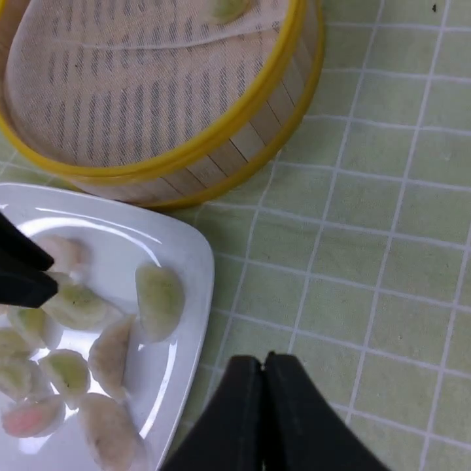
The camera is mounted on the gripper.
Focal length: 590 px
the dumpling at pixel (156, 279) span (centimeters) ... 5.2
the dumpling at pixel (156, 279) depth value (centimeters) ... 42.8
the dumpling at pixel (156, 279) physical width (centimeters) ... 3.4
